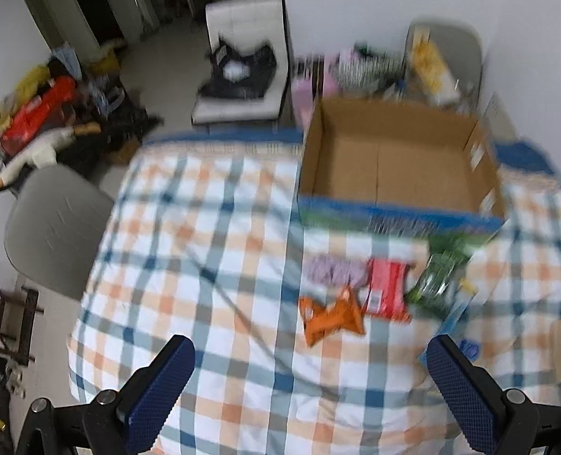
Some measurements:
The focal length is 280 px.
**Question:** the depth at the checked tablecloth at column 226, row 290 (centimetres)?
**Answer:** 48.9

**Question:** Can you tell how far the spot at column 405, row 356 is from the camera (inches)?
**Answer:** 15.4

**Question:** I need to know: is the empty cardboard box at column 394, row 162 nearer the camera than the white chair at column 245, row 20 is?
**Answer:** yes

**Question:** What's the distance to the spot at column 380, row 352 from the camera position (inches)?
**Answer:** 15.8

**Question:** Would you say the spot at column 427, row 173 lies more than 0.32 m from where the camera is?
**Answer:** yes

